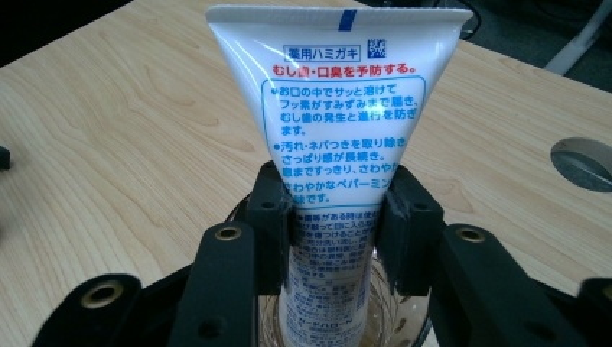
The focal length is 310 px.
Where along the depth axis is the toothpaste tube at pixel [335, 101], counting from the camera in cm?

7.6 centimetres.

Could you estimate how far the point at [500, 191] is from the camera in cm?

22.3 centimetres.

Which is at less depth: the point at [394, 152] or the point at [32, 181]?

The point at [394, 152].

In this picture, how far from the camera is the point at [156, 256] in cm?

22.0 centimetres.

distance from the point at [329, 164] to the toothpaste tube at pixel [335, 101] in cm?

1.6 centimetres.

